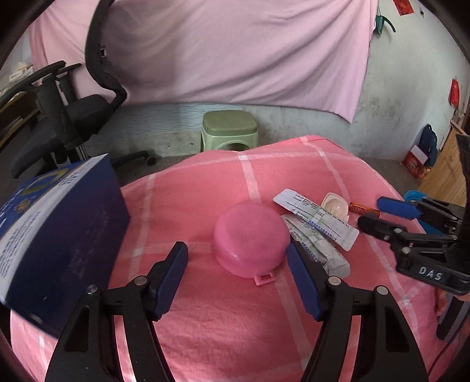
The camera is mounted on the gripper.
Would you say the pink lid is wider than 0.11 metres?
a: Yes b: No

b

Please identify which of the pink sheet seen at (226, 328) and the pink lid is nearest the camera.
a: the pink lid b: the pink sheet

b

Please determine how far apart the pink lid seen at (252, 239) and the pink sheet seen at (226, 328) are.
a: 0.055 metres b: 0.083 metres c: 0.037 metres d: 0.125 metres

a

